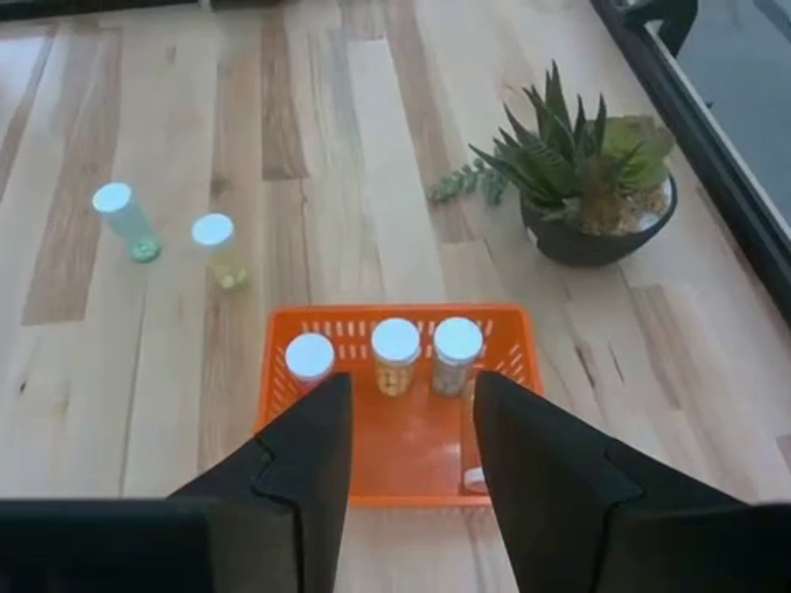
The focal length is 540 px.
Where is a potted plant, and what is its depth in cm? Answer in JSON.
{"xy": [584, 167], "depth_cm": 31.1}
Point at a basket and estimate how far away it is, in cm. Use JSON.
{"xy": [407, 470], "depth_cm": 31.9}
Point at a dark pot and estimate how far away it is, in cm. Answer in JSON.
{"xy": [580, 249], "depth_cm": 35.6}
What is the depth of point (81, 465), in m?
0.328
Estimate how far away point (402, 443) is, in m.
0.328
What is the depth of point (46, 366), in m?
0.365
